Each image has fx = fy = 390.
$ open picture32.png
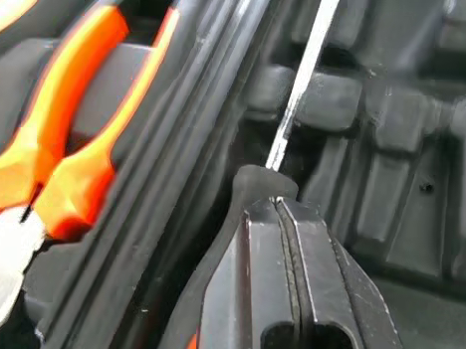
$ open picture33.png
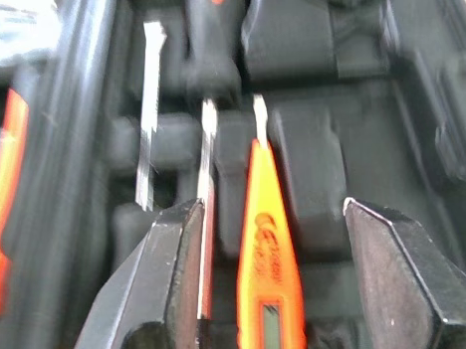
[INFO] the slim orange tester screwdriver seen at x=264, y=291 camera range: 11 centimetres.
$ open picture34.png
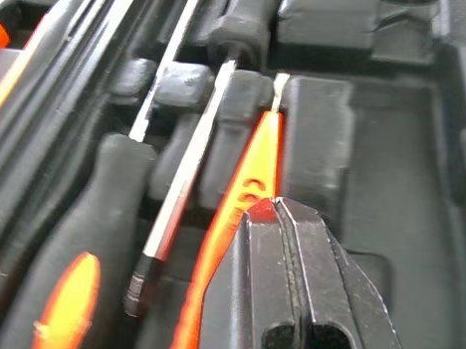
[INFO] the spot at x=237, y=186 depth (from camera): 11 centimetres.
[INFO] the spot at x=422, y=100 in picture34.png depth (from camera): 13 centimetres.
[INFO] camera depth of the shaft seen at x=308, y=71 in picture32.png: 12 centimetres.
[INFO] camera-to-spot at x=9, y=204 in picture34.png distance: 11 centimetres.
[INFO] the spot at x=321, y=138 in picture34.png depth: 11 centimetres.
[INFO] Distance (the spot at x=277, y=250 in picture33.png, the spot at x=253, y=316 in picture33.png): 2 centimetres.
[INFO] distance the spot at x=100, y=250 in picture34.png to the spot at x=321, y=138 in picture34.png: 7 centimetres.
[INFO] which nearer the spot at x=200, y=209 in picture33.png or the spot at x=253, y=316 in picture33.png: The spot at x=253, y=316 in picture33.png.
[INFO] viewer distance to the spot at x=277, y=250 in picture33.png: 11 centimetres.
